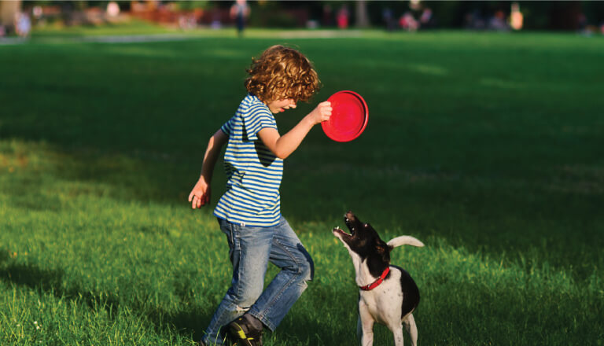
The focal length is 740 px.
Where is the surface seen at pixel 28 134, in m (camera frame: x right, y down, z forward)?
(-4.65, -0.66, 12.64)

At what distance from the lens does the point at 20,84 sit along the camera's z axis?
763 inches

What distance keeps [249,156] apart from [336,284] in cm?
181

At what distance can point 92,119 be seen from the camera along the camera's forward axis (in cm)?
1457

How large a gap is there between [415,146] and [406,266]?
21.8 ft

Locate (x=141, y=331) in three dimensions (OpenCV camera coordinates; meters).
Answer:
(-0.93, 0.91, 4.29)

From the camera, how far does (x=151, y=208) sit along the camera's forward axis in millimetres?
7473

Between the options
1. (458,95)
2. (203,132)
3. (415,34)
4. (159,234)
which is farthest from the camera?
(415,34)

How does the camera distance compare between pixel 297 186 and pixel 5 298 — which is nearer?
pixel 5 298

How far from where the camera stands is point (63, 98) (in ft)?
56.3

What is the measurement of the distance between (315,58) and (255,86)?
85.7 ft

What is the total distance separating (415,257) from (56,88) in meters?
15.3

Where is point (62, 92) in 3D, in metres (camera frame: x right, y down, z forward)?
(-5.91, -1.99, 18.34)

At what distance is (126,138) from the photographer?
1248cm

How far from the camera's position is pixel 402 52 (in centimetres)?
3519

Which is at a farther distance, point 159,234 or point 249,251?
point 159,234

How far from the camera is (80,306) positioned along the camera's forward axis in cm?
462

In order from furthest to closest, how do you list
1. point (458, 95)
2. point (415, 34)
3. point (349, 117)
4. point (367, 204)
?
point (415, 34) > point (458, 95) > point (367, 204) > point (349, 117)

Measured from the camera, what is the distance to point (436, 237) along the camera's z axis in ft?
21.3

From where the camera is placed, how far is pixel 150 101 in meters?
17.1

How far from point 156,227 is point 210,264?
1.38 metres

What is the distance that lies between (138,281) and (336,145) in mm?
7554

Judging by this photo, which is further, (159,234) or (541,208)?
(541,208)
